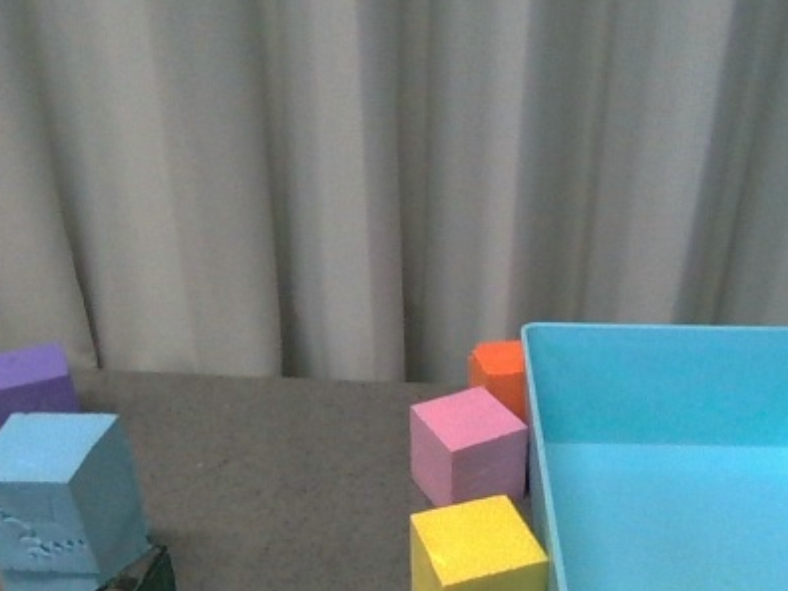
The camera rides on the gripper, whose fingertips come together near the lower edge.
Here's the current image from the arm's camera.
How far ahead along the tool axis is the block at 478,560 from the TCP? 9.4 in
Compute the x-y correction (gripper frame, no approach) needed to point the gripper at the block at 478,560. right by 0.9 in; down by 8.5 in
